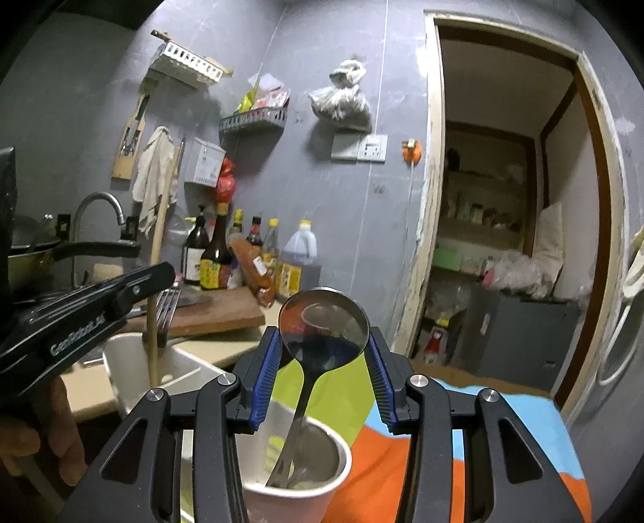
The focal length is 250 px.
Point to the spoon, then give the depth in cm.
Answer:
(322, 322), 10.9 cm

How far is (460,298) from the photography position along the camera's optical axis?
1627mm

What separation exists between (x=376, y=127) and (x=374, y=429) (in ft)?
2.46

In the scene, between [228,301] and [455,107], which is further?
[455,107]

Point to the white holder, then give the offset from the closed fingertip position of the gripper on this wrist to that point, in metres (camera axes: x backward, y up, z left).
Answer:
(129,362), offset (-0.019, -0.041, 0.158)

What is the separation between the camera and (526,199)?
1.35m

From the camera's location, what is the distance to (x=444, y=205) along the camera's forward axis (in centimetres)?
169.8

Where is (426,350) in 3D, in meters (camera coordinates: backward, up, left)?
(-1.498, -0.553, -0.718)

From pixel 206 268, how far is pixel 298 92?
2.366 feet

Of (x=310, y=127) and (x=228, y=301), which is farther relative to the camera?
(x=310, y=127)

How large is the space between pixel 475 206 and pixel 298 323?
1.99 m

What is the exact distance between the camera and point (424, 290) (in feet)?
2.19

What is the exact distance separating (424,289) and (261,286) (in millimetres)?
458

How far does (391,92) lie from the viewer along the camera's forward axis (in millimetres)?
617

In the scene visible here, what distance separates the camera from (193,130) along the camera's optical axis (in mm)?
706

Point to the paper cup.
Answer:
[298, 483]

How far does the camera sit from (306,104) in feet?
2.47

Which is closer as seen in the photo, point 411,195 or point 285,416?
point 285,416

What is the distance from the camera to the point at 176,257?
770 mm

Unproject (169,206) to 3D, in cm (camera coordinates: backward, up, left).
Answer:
(-67.5, 20.0, 48.3)
